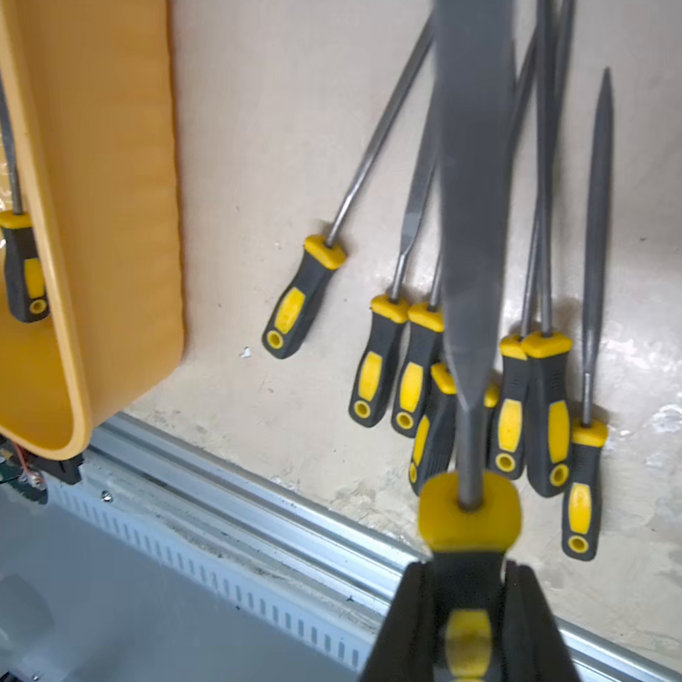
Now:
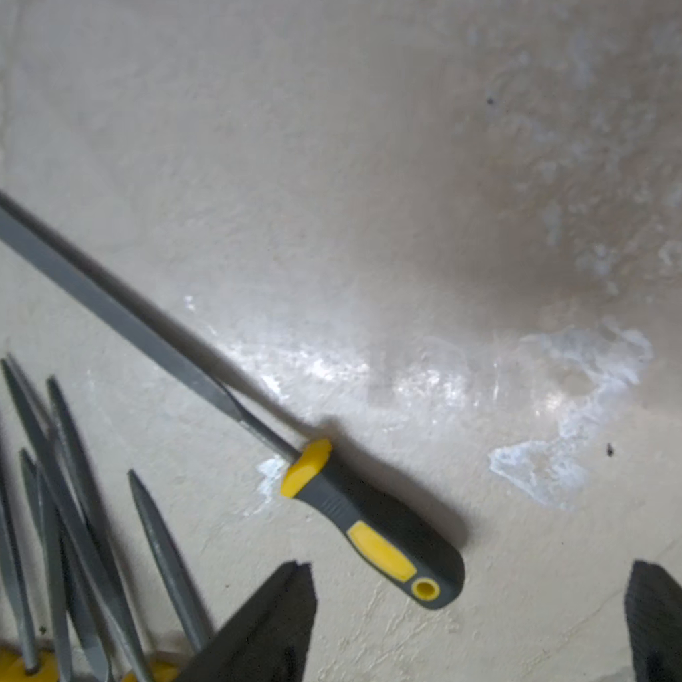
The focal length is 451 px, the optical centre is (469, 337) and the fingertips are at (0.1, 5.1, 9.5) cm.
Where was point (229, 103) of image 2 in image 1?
out of view
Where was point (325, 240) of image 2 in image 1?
out of view
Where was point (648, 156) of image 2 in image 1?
out of view
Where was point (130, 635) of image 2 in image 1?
[543, 276]
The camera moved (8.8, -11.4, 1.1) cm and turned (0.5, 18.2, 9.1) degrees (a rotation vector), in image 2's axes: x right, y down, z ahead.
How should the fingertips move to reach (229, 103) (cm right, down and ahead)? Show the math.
Match in image 1: out of view, so can't triangulate
Depth ≈ 9.8 cm
Right of the camera ≈ -5.2 cm
Down from the camera ≈ -4.7 cm
From the fingertips = (right, down, depth) - fingertips = (-5.2, -4.7, 9.8) - (0.1, 5.1, 9.5) = (-5.3, -9.8, 0.3) cm
Between the fingers? no
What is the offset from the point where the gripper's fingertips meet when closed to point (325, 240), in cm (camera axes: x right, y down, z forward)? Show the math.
Match in image 1: out of view, so can't triangulate
Depth ≈ 10.9 cm
Right of the camera = (x - centre x) × depth / focal length = (325 - 469) × 10.9 / 451 = -3.5 cm
Down from the camera = (y - centre y) × depth / focal length = (240 - 337) × 10.9 / 451 = -2.3 cm
From the fingertips = (right, down, depth) - fingertips = (-3.5, -2.3, 10.9) - (0.1, 5.1, 9.5) = (-3.6, -7.4, 1.4) cm
Between the fingers? no
